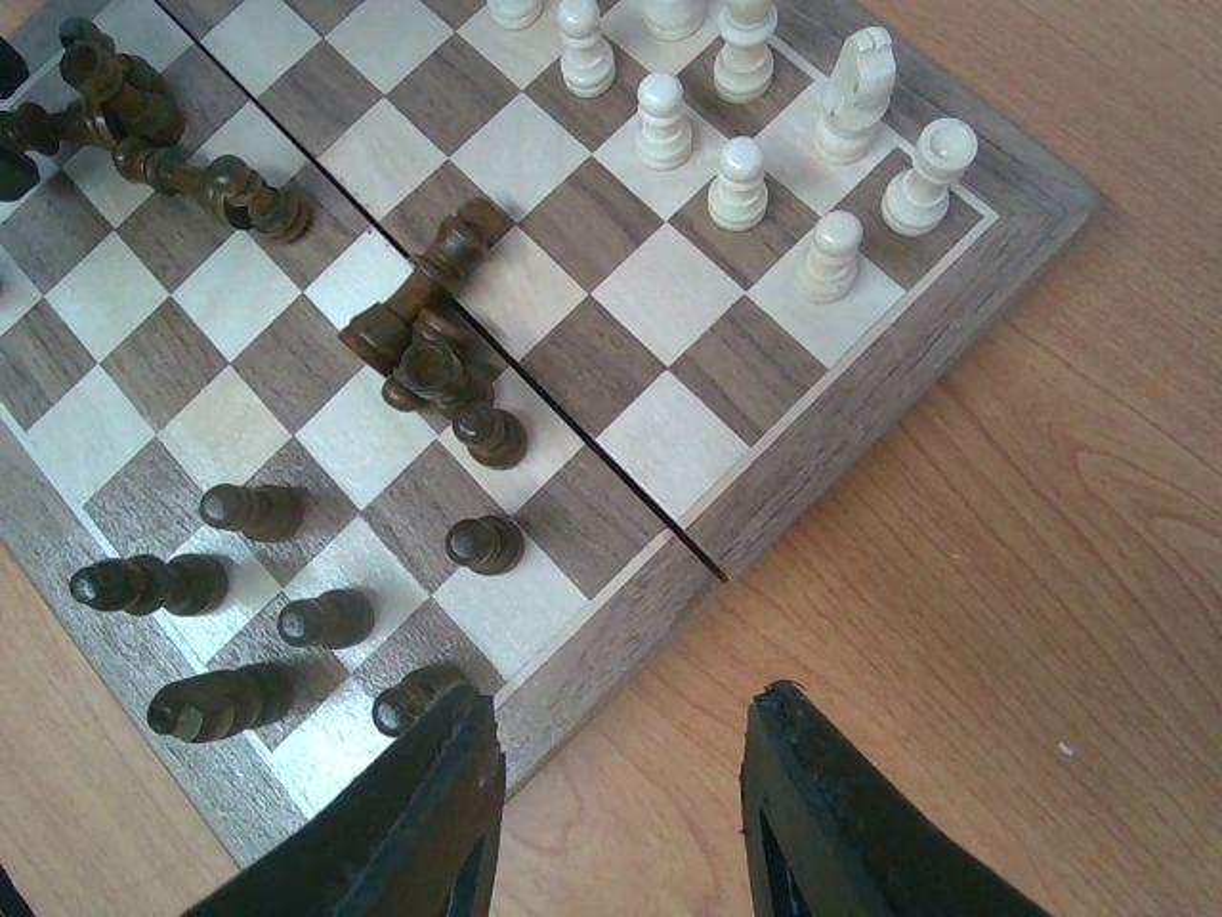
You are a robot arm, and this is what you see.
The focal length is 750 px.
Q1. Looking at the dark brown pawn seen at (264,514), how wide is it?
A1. 0.5 in

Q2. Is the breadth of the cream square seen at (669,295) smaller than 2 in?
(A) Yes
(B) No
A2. (A) Yes

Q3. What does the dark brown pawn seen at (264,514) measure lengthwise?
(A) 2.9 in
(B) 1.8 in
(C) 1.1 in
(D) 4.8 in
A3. (C) 1.1 in

